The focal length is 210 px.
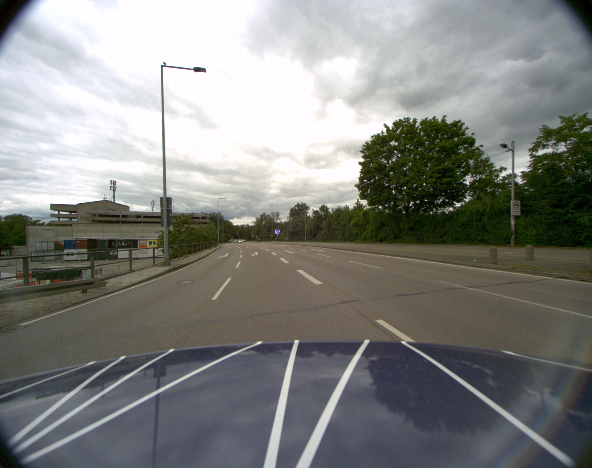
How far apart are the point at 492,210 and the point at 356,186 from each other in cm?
1454

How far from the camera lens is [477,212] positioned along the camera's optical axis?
21.4 metres

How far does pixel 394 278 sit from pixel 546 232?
16.3 meters

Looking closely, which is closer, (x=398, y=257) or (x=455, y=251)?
(x=398, y=257)

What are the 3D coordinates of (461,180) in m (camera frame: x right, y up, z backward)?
(18.01, 6.06, -22.77)

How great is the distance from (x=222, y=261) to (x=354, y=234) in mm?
27095

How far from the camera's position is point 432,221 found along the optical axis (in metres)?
23.7

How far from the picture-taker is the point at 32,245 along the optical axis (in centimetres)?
7638

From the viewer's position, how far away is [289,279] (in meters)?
8.17

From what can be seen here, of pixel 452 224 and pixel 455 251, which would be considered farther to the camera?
pixel 452 224

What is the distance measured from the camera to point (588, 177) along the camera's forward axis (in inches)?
528

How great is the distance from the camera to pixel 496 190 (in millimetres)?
20703

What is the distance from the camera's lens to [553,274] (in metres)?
6.63

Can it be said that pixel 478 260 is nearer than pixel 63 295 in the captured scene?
No

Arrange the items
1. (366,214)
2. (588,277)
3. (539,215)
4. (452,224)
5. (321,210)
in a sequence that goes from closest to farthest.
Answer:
(588,277) → (539,215) → (452,224) → (366,214) → (321,210)

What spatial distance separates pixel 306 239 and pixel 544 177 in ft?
156

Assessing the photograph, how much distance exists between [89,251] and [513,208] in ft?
288

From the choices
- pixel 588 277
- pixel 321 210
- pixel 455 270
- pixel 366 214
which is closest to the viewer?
pixel 588 277

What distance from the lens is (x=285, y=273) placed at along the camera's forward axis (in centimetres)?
954

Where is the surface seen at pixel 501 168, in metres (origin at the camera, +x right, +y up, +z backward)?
(19.03, 6.25, -19.32)

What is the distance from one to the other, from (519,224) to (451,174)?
690 centimetres

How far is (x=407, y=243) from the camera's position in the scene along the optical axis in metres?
27.3

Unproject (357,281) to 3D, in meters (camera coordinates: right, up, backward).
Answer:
(2.18, -1.62, -7.54)
